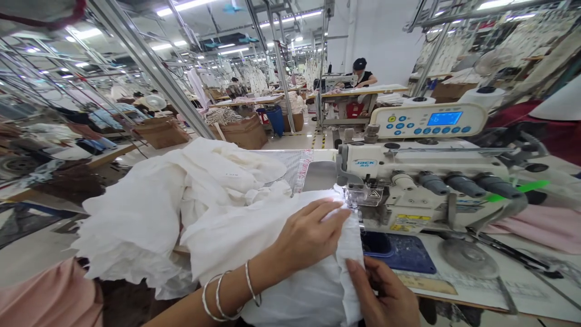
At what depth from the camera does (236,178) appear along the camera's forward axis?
1.342ft

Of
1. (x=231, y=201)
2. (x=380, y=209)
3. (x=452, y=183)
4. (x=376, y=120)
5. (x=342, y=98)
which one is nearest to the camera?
(x=452, y=183)

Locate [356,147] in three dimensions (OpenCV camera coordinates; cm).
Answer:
(8.5, -2.8, 20.4)

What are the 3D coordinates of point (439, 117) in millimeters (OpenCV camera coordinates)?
(222, -93, 221)

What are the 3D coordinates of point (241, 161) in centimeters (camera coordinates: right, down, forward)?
(-19.4, -0.8, 49.7)

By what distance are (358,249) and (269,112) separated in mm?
2166

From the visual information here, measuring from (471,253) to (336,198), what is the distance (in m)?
0.255

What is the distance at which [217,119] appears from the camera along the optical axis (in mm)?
1627

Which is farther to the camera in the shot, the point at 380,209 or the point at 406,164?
the point at 380,209

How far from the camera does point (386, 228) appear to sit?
27.1 cm

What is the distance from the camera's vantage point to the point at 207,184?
1.242 feet

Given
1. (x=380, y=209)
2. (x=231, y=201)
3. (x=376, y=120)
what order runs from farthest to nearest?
(x=231, y=201), (x=380, y=209), (x=376, y=120)

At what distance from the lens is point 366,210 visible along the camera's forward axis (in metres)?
0.271

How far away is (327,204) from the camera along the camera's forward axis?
0.708 feet

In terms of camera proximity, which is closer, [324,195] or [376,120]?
[376,120]

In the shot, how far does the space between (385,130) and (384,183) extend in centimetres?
12.0

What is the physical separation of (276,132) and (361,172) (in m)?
2.231

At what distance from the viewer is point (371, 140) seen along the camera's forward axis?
0.220 meters

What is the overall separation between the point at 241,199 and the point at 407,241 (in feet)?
1.290

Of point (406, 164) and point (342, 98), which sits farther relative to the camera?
point (342, 98)

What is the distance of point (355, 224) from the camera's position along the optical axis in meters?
0.226

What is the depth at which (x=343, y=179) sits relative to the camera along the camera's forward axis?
0.745 feet

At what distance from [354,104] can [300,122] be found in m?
0.997
